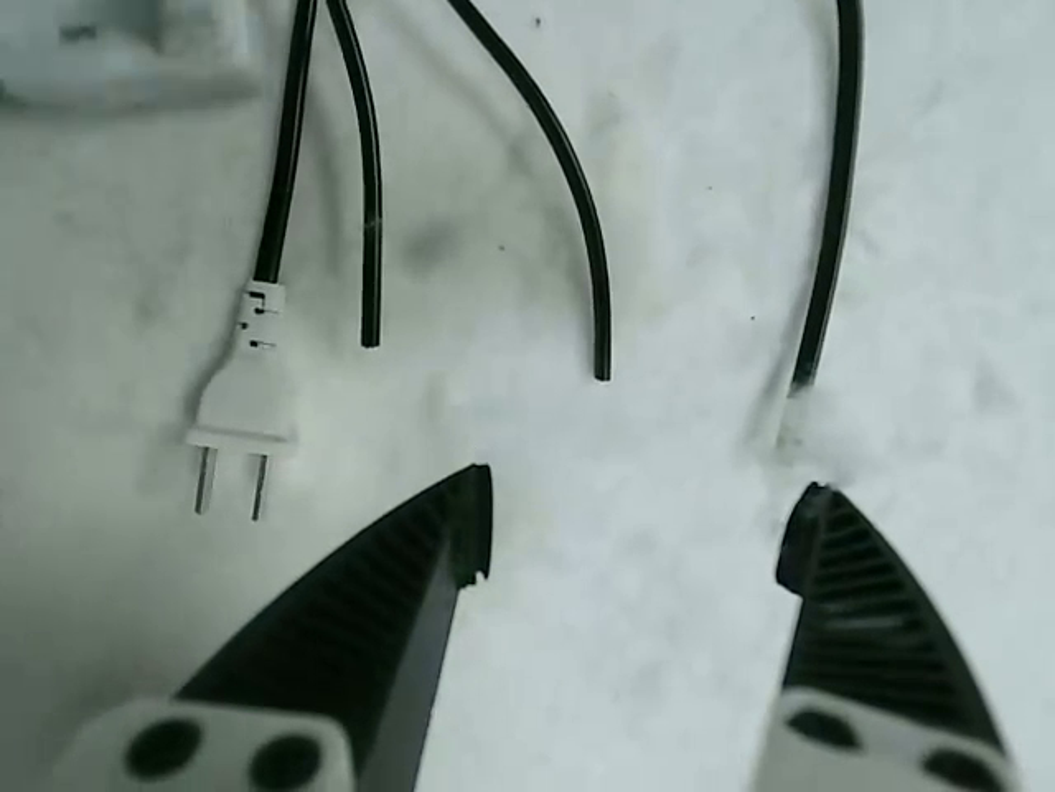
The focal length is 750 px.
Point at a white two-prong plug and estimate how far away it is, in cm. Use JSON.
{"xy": [248, 400], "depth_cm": 17.6}
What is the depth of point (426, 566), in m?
0.106
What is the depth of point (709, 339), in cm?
18.1
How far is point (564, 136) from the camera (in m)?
0.173
